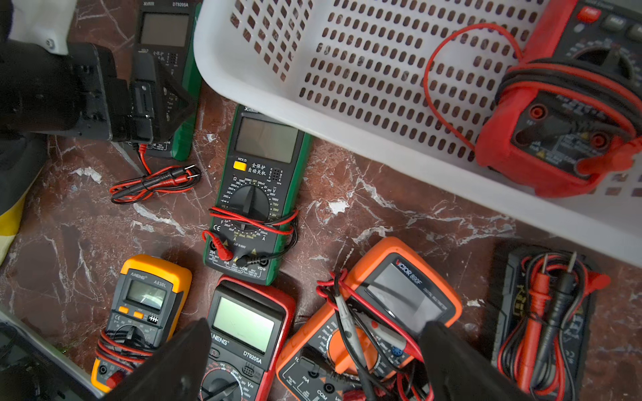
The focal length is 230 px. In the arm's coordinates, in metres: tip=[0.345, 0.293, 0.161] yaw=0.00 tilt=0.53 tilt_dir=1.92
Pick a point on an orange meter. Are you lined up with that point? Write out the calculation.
Orange meter: pixel (375, 323)
Going straight down, the gripper lands at: (342, 257)
Offset right in the picture: about 0.030 m
Offset up in the picture: about -0.037 m
Picture right, in the arm's axes = (cos(yaw), sin(yaw)) = (cos(0.00), sin(0.00)) = (1.000, 0.000)
Picture up, in the arm's axes = (-sin(yaw), cos(yaw)) = (0.000, 1.000)
Move = offset right * picture right + offset up * picture up = 0.030 * (1.000, 0.000) + (-0.037) * (0.000, 1.000) = (0.030, -0.037) m
New position = tip + move = (0.345, 0.293) + (0.030, -0.037) = (0.375, 0.256) m
Distance to move = sqrt(0.030^2 + (-0.037)^2) = 0.048 m
Lined up (within 0.02 m)? 0.048 >= 0.02, so no
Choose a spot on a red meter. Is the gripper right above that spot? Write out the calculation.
Red meter: pixel (243, 333)
Going straight down, the gripper lands at: (342, 257)
Offset right in the picture: about -0.097 m
Offset up in the picture: about -0.070 m
Picture right, in the arm's axes = (cos(yaw), sin(yaw)) = (cos(0.00), sin(0.00)) = (1.000, 0.000)
Picture up, in the arm's axes = (-sin(yaw), cos(yaw)) = (0.000, 1.000)
Move = offset right * picture right + offset up * picture up = -0.097 * (1.000, 0.000) + (-0.070) * (0.000, 1.000) = (-0.097, -0.070) m
New position = tip + move = (0.345, 0.293) + (-0.097, -0.070) = (0.248, 0.223) m
Distance to move = sqrt((-0.097)^2 + (-0.070)^2) = 0.120 m
Lined up (within 0.02 m)? 0.120 >= 0.02, so no
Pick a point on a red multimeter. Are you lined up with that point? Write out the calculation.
Red multimeter: pixel (563, 114)
Going straight down, the gripper lands at: (342, 257)
Offset right in the picture: about 0.152 m
Offset up in the picture: about 0.109 m
Picture right, in the arm's axes = (cos(yaw), sin(yaw)) = (cos(0.00), sin(0.00)) = (1.000, 0.000)
Picture up, in the arm's axes = (-sin(yaw), cos(yaw)) = (0.000, 1.000)
Move = offset right * picture right + offset up * picture up = 0.152 * (1.000, 0.000) + 0.109 * (0.000, 1.000) = (0.152, 0.109) m
New position = tip + move = (0.345, 0.293) + (0.152, 0.109) = (0.497, 0.402) m
Distance to move = sqrt(0.152^2 + 0.109^2) = 0.187 m
Lined up (within 0.02 m)? 0.187 >= 0.02, so no
